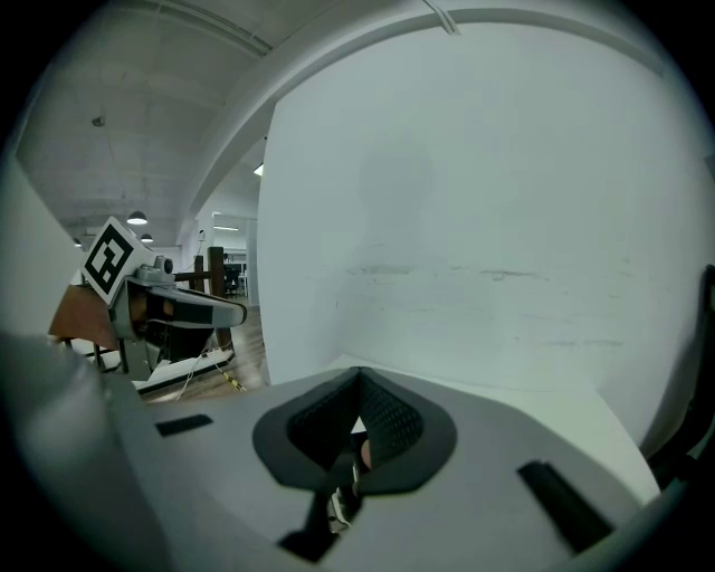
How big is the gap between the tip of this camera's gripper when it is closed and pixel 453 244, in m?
0.375

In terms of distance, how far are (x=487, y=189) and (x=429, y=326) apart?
36.7 cm

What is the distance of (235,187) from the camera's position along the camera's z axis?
315.6cm

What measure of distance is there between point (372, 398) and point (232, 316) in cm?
16.7

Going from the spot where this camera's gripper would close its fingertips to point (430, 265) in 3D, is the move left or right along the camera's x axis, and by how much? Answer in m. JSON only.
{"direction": "right", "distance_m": 0.178}

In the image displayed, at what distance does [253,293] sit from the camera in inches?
159.13

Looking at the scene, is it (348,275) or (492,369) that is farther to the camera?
(348,275)

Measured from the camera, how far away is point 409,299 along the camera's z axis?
434 millimetres

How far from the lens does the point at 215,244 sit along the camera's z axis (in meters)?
3.420

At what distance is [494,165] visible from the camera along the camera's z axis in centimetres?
28.9

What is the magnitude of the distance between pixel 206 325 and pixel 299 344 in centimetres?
60.0

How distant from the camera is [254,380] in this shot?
1346 millimetres

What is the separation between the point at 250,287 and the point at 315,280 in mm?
4376

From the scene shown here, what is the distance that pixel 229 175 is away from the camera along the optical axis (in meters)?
2.882

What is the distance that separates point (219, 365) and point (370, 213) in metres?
2.092

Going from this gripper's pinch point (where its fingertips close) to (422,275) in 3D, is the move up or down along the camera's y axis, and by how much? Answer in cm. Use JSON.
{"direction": "up", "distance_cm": 8.0}

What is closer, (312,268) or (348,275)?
(348,275)

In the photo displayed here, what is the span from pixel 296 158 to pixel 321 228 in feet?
1.282

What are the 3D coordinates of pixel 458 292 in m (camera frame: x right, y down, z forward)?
(0.231, 0.015, 0.370)

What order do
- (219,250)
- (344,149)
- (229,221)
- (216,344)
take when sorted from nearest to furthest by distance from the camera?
(344,149)
(219,250)
(216,344)
(229,221)

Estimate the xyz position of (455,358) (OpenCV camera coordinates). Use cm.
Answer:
(24.0, 18.5, 38.2)

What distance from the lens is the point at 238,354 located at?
1.739 meters

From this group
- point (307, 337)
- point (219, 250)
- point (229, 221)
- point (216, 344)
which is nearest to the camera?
point (307, 337)

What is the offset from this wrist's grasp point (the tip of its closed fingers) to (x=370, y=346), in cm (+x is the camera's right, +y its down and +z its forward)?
(3.5, 13.7, 40.2)

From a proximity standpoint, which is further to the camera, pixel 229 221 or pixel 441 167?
pixel 229 221

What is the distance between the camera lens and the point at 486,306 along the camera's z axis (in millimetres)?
339

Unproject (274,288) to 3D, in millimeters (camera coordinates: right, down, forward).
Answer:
(-412, 14, 746)
